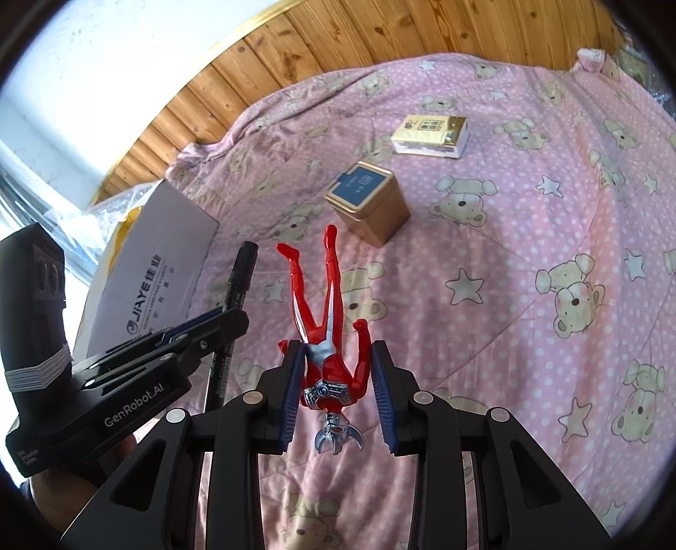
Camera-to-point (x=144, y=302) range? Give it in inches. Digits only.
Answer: 10.1
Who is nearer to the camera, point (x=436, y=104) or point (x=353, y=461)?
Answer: point (x=353, y=461)
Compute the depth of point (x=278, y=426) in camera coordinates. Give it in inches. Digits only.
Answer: 2.7
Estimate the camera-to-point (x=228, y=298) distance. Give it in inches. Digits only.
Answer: 6.6
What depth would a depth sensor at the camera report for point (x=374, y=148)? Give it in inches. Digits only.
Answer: 11.2
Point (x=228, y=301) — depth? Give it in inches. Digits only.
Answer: 6.6
